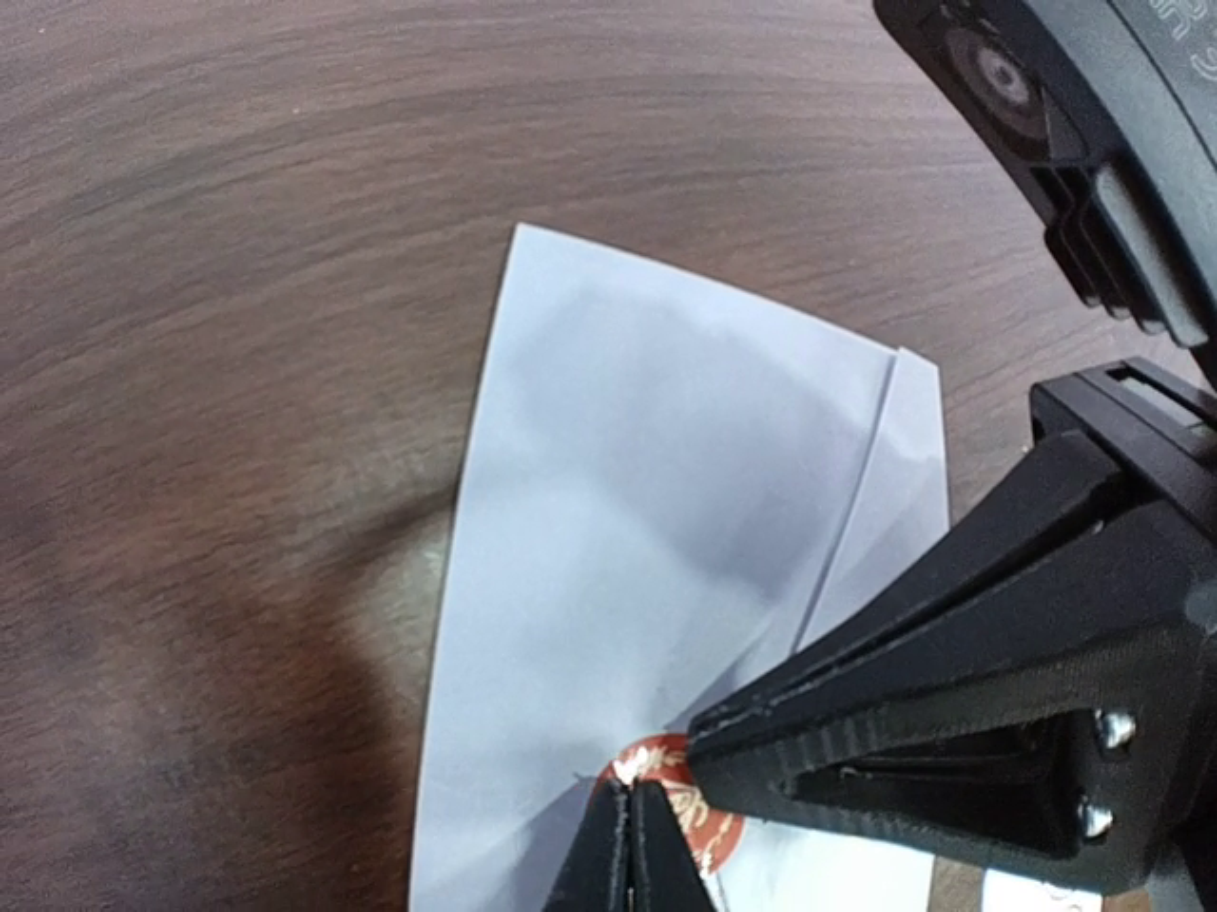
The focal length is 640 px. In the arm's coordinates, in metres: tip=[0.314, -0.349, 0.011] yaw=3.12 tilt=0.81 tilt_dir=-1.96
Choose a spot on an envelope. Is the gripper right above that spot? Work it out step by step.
Envelope: pixel (704, 466)
Spot straight below the gripper: (620, 801)
Offset right in the picture ≈ 0.016 m
Offset up in the picture ≈ 0.061 m
Picture right, in the arm's axes = (cos(yaw), sin(yaw)) = (cos(3.12), sin(3.12)) = (-1.000, 0.022)
Picture up, in the arm's axes = (-sin(yaw), cos(yaw)) = (-0.022, -1.000)
Move = offset right × picture right + offset up × picture up = 0.016 × (-1.000, 0.022) + 0.061 × (-0.022, -1.000) = (-0.017, -0.061) m
Target = tip + move = (0.314, -0.349) + (-0.017, -0.061) = (0.297, -0.410) m
Length of the move = √((-0.017)² + (-0.061)²) = 0.063 m
Lined up (within 0.02 m)? 0.063 ≥ 0.02, so no
